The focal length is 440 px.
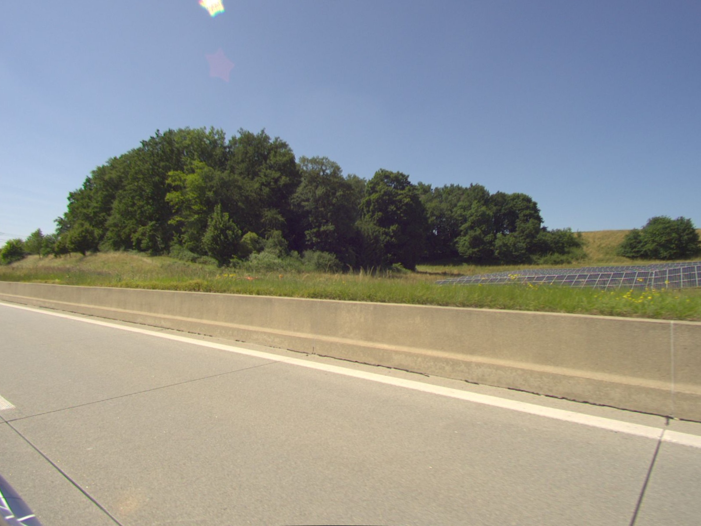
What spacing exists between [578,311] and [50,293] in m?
18.8

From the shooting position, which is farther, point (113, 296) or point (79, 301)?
point (79, 301)

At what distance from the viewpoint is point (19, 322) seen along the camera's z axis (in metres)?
12.0

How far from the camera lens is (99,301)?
45.2 ft

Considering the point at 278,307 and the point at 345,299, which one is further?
the point at 278,307

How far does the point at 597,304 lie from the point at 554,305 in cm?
47

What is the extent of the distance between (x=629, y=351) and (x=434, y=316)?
2291 millimetres

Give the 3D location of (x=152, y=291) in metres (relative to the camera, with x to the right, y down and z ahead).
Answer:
(-5.32, 0.75, 11.56)

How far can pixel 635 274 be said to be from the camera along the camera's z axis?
43906 millimetres

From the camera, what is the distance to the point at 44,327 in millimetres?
11052

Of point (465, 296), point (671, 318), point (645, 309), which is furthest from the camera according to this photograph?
point (465, 296)

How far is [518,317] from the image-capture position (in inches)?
213

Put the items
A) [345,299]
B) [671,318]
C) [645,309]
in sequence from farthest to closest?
[345,299] > [645,309] > [671,318]

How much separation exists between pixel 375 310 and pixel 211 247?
7349 centimetres

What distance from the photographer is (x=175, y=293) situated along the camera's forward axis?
10723mm

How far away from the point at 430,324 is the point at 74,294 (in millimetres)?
14212

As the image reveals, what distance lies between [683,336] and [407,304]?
3.19 meters

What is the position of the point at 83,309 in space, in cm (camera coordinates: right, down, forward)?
(-894, 151, 1440)

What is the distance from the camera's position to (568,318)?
507cm

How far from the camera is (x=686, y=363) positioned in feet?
14.2

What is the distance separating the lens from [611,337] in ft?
15.7

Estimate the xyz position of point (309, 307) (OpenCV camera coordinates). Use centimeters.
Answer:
(-72, 76, 774)

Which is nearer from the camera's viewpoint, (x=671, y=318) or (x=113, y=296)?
(x=671, y=318)
